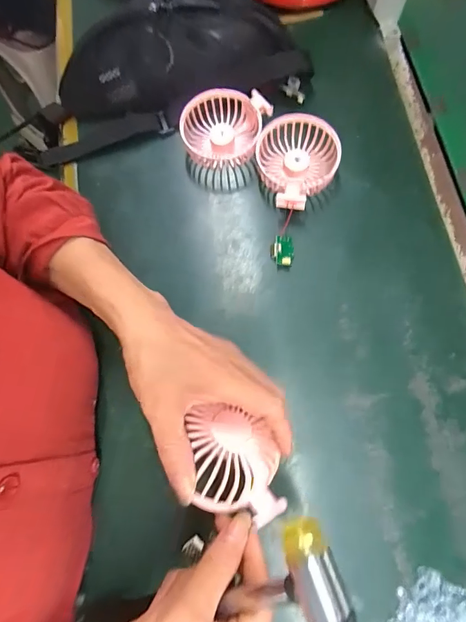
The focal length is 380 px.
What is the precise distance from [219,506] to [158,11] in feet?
1.586

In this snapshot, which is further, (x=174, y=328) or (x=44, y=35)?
(x=44, y=35)

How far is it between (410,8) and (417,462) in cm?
60.3

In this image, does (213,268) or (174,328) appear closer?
(174,328)

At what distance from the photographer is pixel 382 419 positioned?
1.152 ft

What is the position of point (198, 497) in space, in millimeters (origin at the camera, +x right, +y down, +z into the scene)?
(-23, 129, 263)

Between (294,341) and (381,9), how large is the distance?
0.456 metres

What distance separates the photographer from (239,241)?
0.412 m

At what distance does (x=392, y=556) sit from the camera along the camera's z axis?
327mm

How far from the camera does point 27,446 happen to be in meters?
0.257

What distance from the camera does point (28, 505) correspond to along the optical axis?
253 mm

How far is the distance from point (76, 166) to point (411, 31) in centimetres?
48.9

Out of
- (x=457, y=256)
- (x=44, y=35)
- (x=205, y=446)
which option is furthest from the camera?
(x=44, y=35)

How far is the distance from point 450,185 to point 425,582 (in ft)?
1.281

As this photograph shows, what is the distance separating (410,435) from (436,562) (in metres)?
0.102

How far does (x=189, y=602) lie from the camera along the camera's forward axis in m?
0.217

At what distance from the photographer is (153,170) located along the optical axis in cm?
44.6

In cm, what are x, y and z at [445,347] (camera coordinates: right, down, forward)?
(20.9, 3.6, 36.3)

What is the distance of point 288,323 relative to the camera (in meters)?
0.389

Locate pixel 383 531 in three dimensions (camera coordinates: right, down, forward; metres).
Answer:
(0.135, 0.196, 0.334)

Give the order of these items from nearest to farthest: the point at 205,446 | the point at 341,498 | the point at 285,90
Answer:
the point at 205,446
the point at 341,498
the point at 285,90

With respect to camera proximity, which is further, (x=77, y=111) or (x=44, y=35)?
(x=44, y=35)

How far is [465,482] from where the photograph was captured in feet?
1.089
